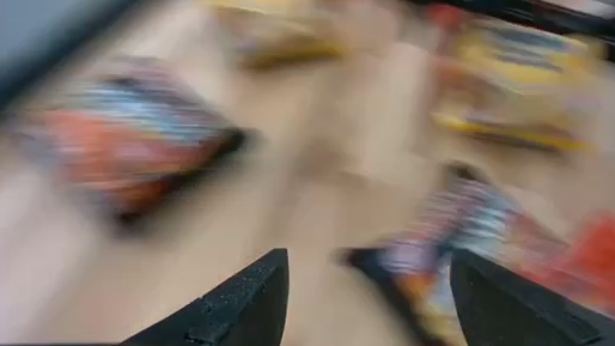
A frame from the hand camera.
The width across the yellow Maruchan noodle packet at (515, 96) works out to 0.140 m.
